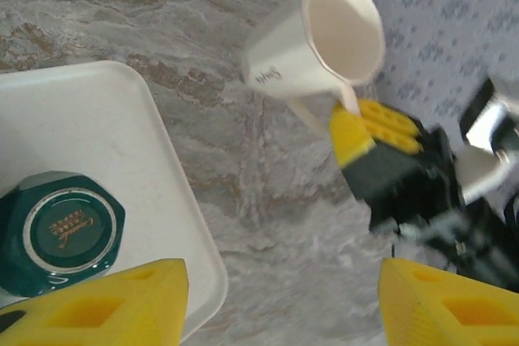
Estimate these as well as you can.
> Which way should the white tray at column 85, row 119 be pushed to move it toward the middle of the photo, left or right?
right
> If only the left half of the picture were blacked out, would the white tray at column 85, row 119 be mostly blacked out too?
yes
